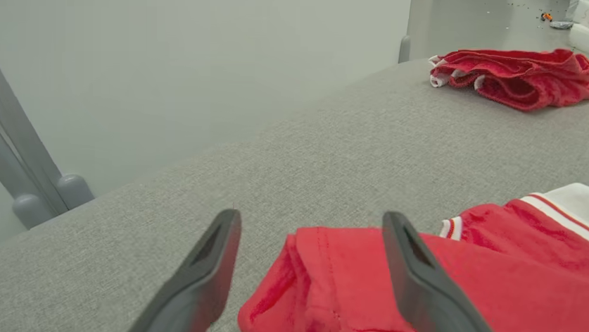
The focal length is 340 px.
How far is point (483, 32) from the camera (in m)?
1.917
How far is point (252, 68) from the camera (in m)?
0.702
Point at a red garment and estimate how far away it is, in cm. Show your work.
Pixel: (530, 80)
Edges: (514, 51), (515, 108)
Apparent size = √((515 - 514)² + (108 - 51)²) = 57 px
True size ≈ 6.0 cm
Distance = focal length · true size / apparent size = 340 · 6.0 / 57 = 35.8 cm
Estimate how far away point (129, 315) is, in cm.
19.6
